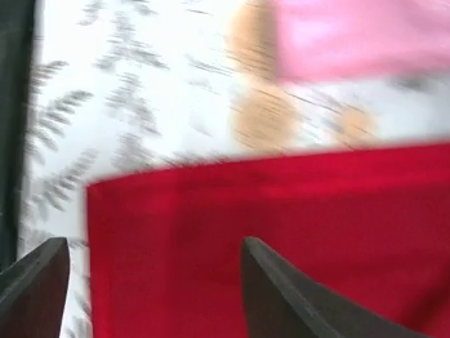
the red cloth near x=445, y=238 z distance from camera ... 23cm
the red cloth left/right from fingers ... 13cm to the right
